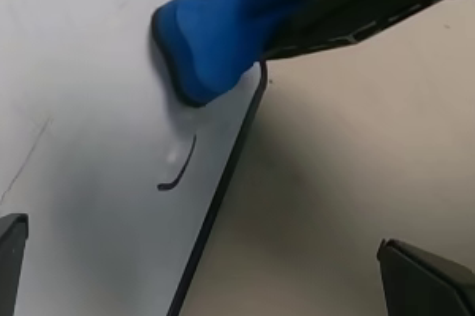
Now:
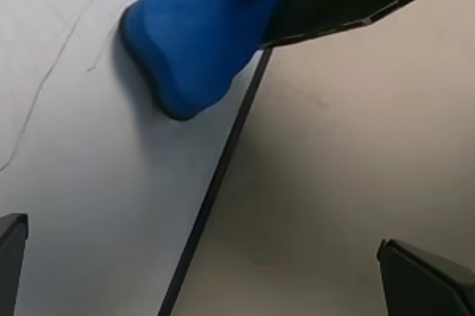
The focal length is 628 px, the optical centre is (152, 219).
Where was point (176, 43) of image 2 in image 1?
moved
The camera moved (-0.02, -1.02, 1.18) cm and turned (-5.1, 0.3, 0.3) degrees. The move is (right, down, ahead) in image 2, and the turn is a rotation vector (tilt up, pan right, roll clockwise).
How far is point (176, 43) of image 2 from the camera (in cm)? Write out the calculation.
Match in image 1: it moved, so can't triangulate
Depth by eye ≈ 19.4 cm
